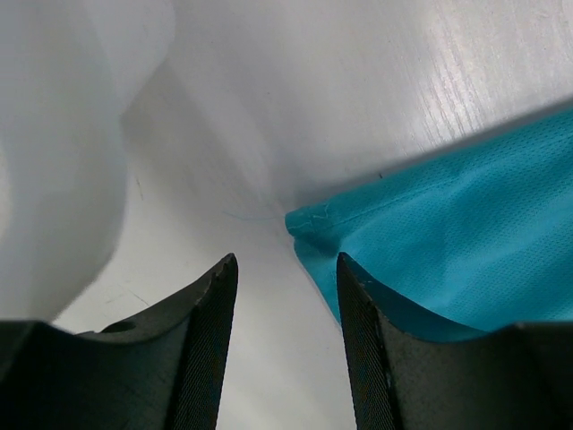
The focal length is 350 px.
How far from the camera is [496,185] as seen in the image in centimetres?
13.3

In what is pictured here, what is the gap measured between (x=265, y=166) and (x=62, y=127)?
3.93 inches

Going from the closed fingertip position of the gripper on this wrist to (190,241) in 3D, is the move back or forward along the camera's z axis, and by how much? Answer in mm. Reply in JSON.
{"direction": "forward", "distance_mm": 38}

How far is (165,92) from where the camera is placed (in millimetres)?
143

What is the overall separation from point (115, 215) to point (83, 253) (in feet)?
0.14

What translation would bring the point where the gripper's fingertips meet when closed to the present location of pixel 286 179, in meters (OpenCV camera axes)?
(0.001, -0.034, 0.005)

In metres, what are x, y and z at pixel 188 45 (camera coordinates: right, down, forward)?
(-0.038, -0.065, 0.130)

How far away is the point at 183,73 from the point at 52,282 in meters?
0.17

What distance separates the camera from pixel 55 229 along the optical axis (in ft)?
0.66

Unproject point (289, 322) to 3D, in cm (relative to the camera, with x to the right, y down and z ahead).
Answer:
(0.1, 6.3, 20.7)

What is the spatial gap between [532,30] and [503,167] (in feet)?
0.15

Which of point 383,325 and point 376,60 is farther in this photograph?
point 376,60

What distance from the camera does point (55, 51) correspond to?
0.14m

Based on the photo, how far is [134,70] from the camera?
141mm

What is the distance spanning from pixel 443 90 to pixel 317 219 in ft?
0.23

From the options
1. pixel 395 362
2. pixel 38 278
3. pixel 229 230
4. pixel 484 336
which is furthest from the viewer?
pixel 38 278

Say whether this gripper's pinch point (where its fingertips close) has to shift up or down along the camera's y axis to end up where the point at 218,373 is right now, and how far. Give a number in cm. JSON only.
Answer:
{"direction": "down", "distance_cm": 3.1}

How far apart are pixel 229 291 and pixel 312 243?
0.05m

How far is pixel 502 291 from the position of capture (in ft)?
0.52

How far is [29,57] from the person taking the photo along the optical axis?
147mm

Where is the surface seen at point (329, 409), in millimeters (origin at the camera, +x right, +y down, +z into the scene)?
(30, 140, 251)

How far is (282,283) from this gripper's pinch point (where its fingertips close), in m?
0.04

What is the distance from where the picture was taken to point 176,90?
0.14m

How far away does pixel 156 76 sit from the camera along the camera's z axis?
0.14m

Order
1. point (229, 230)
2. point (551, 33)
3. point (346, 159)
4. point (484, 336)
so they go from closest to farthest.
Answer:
1. point (484, 336)
2. point (551, 33)
3. point (346, 159)
4. point (229, 230)

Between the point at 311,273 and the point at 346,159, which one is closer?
the point at 346,159

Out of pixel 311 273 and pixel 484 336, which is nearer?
pixel 484 336
